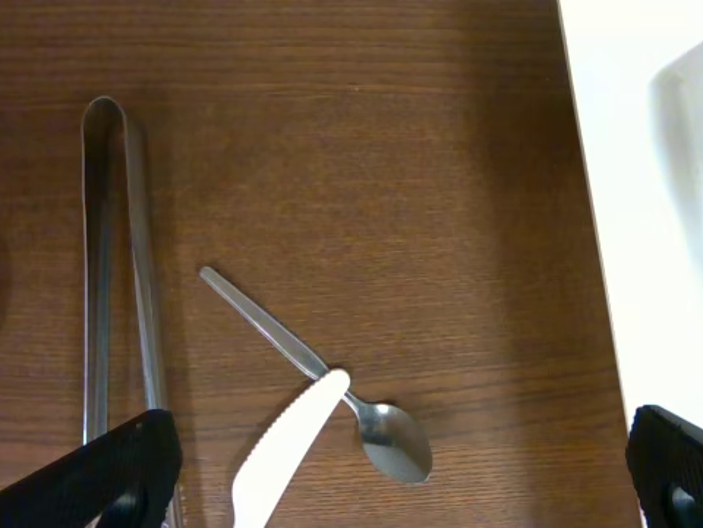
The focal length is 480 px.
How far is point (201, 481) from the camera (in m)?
0.217
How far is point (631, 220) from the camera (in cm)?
23.8
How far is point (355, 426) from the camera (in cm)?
22.4
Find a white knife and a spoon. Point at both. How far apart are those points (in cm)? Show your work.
White knife: at (267, 470), depth: about 21.7 cm
Spoon: at (397, 448), depth: about 21.0 cm
Difference in the image plane: about 6.1 cm
Depth difference = 21.7 - 21.0 = 0.7 cm
Distance = sqrt(difference in the image plane^2 + depth difference^2) = sqrt(6.1^2 + 0.7^2) = 6.1 cm
